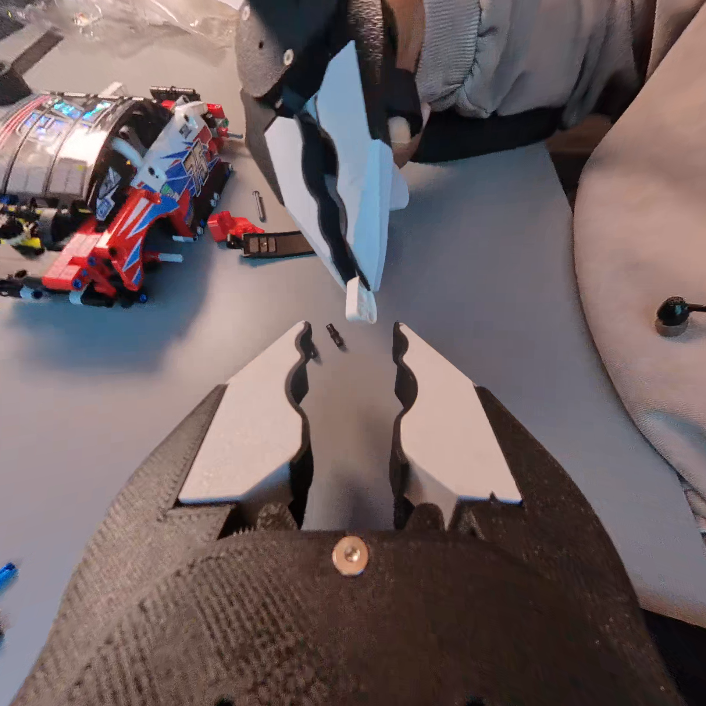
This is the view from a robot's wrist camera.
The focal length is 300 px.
How far does the point at (539, 426) sit from the point at (106, 84) (centimetres)?
Just about 54.9cm.
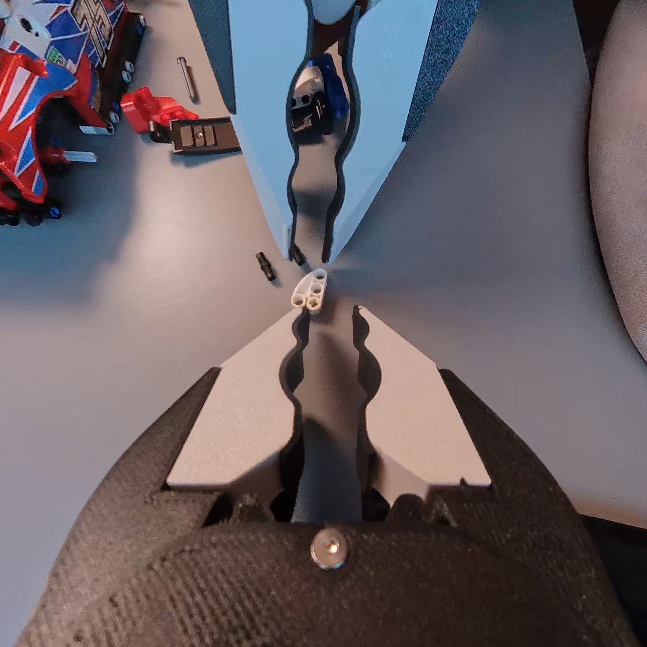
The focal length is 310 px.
How far does the point at (615, 92) sit from the point at (376, 421) (centimetres)?
Just about 24.5cm.
